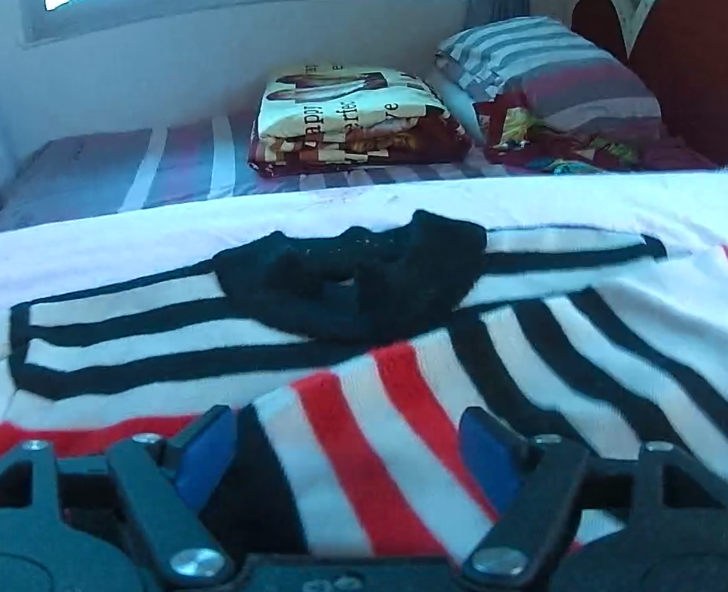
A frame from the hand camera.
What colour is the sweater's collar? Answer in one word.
Black
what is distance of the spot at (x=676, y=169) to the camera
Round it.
around 110 centimetres
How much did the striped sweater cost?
I can't tell the sweater's price from the photo.
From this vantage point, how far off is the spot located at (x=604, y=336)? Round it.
around 22 centimetres
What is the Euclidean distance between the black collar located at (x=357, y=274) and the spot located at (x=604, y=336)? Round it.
around 13 centimetres
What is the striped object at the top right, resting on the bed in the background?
It is a striped pillow.
